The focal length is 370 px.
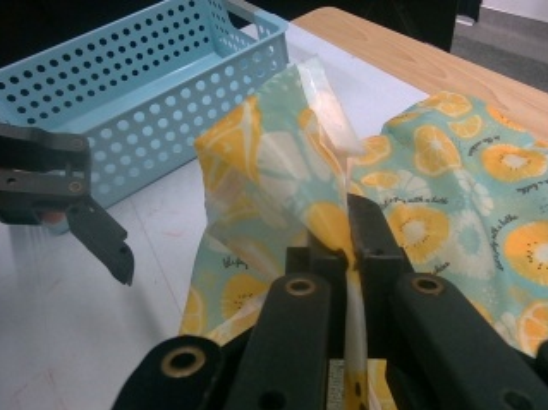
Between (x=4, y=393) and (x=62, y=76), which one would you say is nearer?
(x=4, y=393)

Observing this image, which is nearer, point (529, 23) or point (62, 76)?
point (62, 76)

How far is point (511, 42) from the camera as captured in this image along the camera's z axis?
1448mm

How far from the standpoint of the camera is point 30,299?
0.318 meters

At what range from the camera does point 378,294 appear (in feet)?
0.247

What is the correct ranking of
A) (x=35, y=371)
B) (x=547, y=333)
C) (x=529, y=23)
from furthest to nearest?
(x=529, y=23) > (x=35, y=371) > (x=547, y=333)

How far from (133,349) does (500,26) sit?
73.11 inches

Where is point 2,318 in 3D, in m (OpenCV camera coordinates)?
(-0.212, 0.089, 0.311)

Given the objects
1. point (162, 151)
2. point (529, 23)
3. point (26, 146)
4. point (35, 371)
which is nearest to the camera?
point (26, 146)

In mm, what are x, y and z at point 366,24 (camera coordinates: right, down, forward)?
(136, -263, 532)

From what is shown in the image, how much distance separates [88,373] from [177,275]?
8.5 cm

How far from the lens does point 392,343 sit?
0.074m

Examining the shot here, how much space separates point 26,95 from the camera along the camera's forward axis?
0.453 metres

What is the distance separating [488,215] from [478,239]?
3.8 cm

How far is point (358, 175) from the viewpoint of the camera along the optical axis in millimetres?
298

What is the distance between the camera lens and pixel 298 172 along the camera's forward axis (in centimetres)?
9.7

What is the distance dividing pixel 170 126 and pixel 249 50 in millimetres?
99

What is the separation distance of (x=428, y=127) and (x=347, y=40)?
0.277m

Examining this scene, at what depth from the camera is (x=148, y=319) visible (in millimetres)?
277

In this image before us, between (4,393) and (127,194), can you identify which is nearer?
(4,393)

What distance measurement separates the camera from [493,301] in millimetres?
209

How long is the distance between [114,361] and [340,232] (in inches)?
9.30

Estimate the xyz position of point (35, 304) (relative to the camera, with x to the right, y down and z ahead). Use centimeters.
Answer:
(-18.9, 7.9, 31.3)
